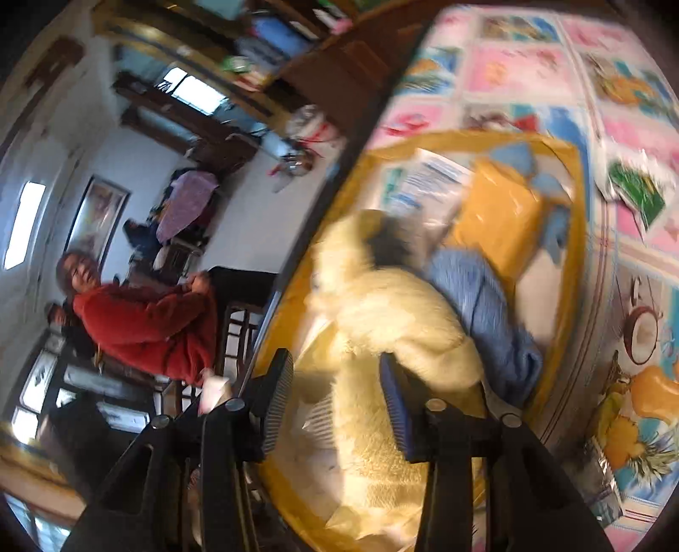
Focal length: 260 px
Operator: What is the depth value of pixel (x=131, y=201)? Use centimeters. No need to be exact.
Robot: about 338 cm
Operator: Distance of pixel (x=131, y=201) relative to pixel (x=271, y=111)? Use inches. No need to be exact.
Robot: about 140 in
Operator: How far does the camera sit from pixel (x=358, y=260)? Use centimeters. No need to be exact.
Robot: about 13 cm
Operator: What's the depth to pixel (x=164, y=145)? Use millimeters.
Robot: about 3431 mm
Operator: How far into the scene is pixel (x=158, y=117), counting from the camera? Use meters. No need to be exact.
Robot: about 2.83 m
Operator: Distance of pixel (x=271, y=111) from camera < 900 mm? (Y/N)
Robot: N
